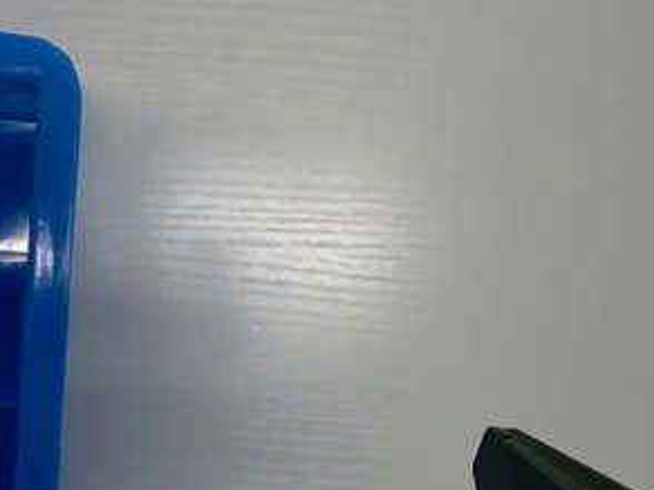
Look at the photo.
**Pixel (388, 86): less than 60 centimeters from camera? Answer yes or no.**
Yes

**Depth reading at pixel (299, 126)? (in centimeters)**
Approx. 30.1 centimeters

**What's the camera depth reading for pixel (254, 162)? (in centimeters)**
Approx. 29.7 centimeters

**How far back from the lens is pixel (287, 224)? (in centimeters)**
Approx. 30.1 centimeters

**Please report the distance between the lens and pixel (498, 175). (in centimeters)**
Approx. 31.8 centimeters

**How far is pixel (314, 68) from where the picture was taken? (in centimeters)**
Approx. 30.1 centimeters

